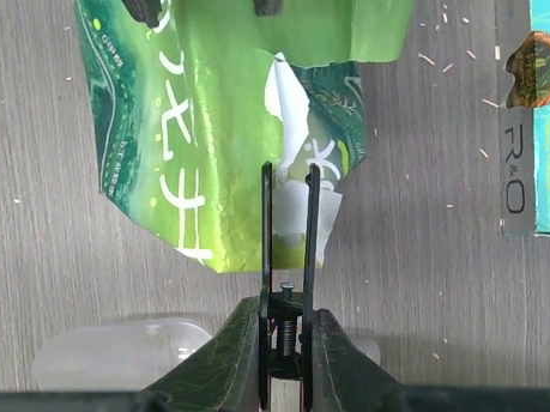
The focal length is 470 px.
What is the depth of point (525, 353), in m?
0.36
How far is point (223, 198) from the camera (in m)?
0.16
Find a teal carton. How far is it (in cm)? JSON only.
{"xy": [542, 6], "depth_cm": 29.7}
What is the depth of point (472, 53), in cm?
34.4
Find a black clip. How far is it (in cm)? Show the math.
Pixel: (282, 307)
Opposite edges: (259, 311), (311, 312)
Apparent span = √((311 - 259)² + (312 - 311)²) = 52 px
Real span ≈ 1.5 cm
Depth = focal length · real span / apparent span = 470 · 1.5 / 52 = 13.6 cm
